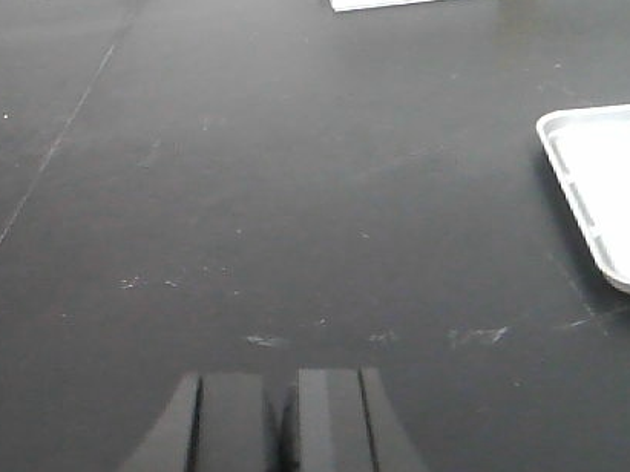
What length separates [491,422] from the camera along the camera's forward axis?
27.0 cm

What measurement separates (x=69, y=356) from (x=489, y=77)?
0.311m

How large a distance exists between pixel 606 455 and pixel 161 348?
0.173m

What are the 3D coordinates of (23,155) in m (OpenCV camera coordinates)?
(-0.184, -0.051, 0.472)

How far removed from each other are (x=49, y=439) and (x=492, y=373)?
168mm

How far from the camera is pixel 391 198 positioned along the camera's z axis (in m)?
0.388

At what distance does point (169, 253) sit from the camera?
0.370 m

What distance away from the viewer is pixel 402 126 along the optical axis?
17.63 inches

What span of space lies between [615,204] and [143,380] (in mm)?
223

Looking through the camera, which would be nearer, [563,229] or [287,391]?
[287,391]

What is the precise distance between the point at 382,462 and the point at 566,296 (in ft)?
0.806

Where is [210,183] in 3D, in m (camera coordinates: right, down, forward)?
(-0.058, -0.029, 0.421)

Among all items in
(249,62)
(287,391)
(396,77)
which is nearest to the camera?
(287,391)

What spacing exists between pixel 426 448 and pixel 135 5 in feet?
1.828

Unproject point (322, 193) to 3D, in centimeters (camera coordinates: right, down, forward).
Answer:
(0.4, -2.2, 39.9)

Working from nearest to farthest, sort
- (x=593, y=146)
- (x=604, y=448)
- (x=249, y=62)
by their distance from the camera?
(x=604, y=448)
(x=593, y=146)
(x=249, y=62)

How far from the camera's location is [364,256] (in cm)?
35.3

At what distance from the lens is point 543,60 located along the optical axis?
19.52 inches

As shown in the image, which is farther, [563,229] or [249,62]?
[249,62]

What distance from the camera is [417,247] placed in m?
0.354

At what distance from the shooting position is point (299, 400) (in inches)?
4.01

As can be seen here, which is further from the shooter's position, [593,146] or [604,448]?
[593,146]

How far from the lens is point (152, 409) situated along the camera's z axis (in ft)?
0.952
